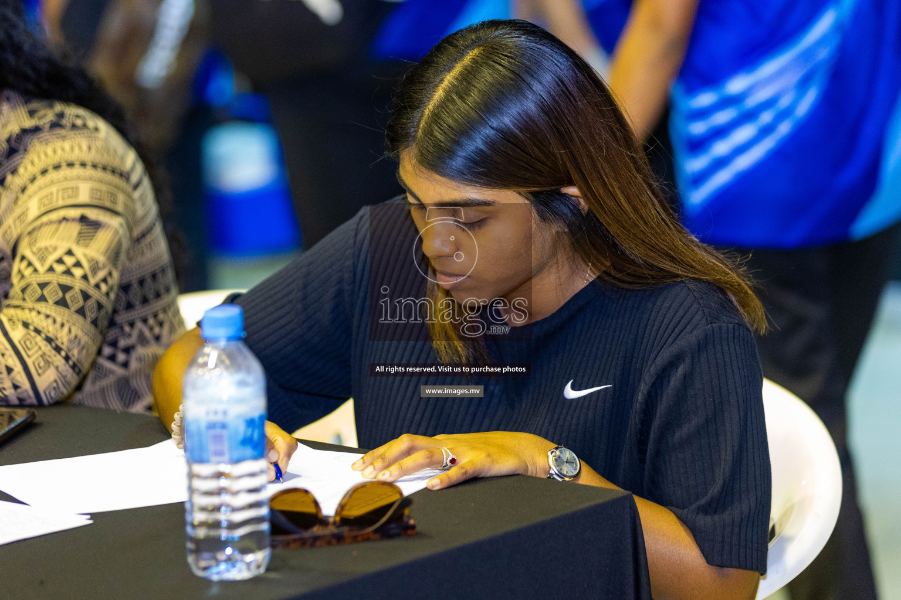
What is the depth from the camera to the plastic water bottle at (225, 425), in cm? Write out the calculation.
Edges: (219, 305), (228, 580)
Actual size across the line of sight: about 20.2 cm
Size in pixels = sqrt((228 - 219)^2 + (580 - 305)^2) = 275 px
Focal length: about 4720 px
Depth = focal length * actual size / size in pixels = 4720 * 20.2 / 275 = 346.7 cm
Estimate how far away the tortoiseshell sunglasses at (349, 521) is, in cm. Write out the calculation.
Edges: (270, 520), (408, 507)
Actual size across the line of sight: about 10.4 cm
Size in pixels = sqrt((408 - 270)^2 + (520 - 507)^2) = 139 px
Depth = focal length * actual size / size in pixels = 4720 * 10.4 / 139 = 353.2 cm
